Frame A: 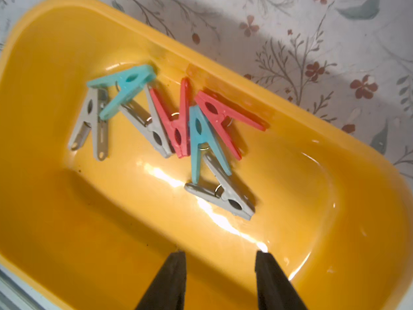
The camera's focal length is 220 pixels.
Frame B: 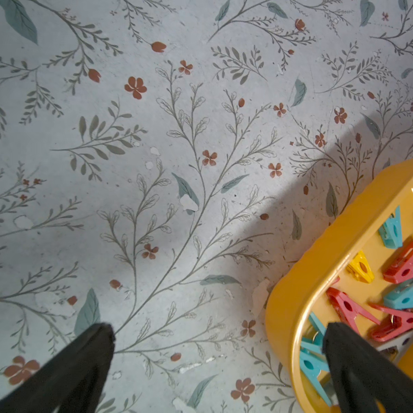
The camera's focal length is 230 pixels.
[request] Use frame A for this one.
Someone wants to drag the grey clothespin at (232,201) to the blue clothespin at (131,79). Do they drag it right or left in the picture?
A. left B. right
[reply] A.
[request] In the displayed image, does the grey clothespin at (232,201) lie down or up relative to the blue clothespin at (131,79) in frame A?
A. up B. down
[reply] B.
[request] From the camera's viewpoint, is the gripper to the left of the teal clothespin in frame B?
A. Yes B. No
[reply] A.
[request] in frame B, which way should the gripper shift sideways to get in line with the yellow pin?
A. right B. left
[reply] A.
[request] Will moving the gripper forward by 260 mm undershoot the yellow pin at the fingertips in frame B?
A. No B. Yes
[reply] A.
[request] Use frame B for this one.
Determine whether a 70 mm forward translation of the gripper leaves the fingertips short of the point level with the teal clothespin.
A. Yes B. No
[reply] A.
